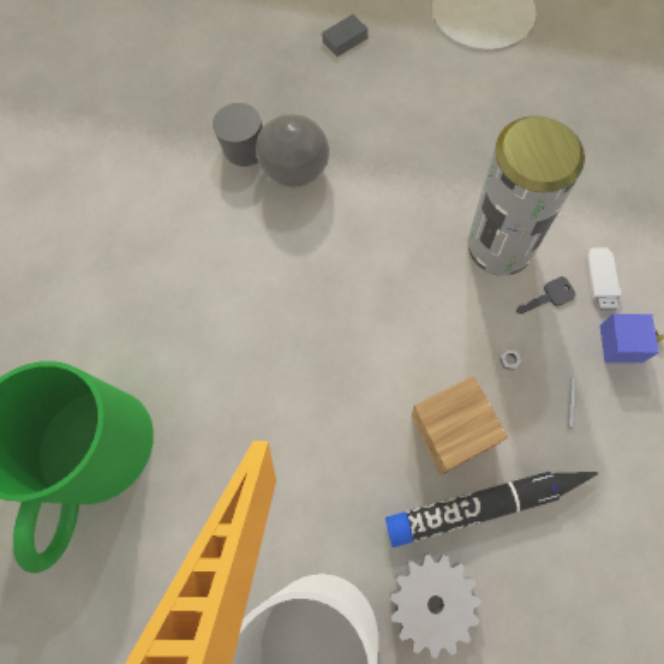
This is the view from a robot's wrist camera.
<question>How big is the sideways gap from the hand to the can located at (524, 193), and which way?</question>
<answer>Estimate: 0.051 m to the right.</answer>
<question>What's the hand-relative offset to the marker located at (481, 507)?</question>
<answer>0.032 m to the right, 0.221 m down and 0.157 m forward in the hand's frame.</answer>
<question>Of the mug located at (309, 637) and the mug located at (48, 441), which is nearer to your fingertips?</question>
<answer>The mug located at (309, 637), it's closer.</answer>
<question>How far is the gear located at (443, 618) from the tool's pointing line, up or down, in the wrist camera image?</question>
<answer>Just 0.258 m down.</answer>
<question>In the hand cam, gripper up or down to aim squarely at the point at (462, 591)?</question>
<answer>The gripper should go down.</answer>
